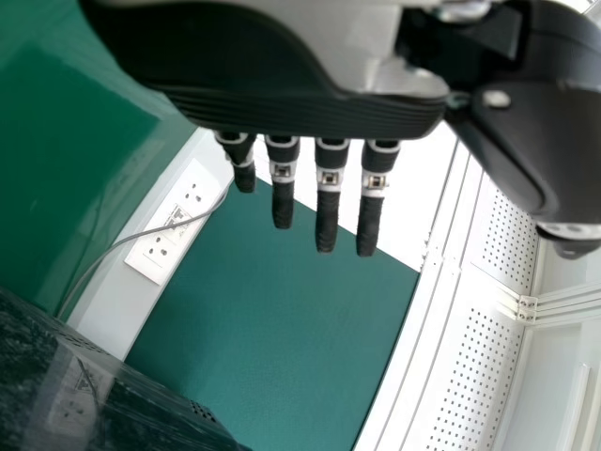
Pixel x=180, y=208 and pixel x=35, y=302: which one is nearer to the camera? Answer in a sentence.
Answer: Pixel x=35, y=302 is nearer the lens.
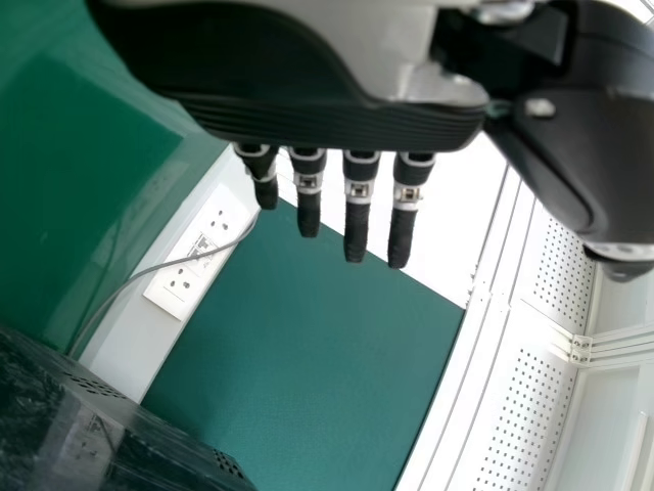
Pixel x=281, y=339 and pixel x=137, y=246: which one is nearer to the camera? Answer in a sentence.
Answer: Pixel x=137, y=246 is nearer the lens.
